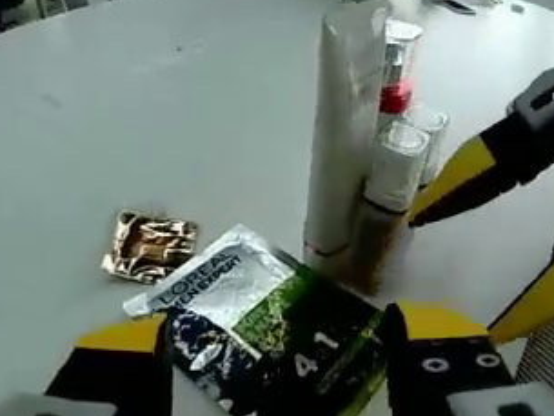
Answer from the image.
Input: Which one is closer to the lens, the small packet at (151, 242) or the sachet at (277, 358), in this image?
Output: The nearer one is the sachet.
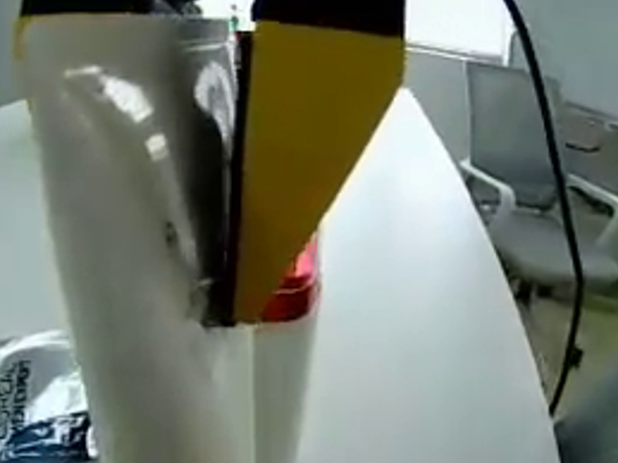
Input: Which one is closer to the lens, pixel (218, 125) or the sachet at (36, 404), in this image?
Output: The nearer one is pixel (218, 125).
